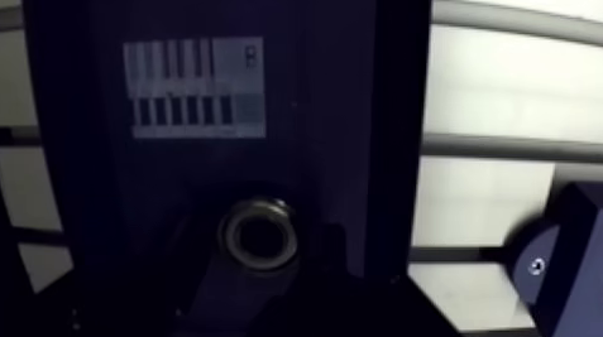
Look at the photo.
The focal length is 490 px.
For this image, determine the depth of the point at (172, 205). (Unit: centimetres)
about 18.3 cm
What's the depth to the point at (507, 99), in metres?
about 0.167 m
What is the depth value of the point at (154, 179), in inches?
about 7.0 in
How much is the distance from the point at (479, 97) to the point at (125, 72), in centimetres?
about 12.8 cm
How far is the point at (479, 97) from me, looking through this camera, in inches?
about 6.6 in
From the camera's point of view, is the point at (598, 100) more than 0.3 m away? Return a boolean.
false
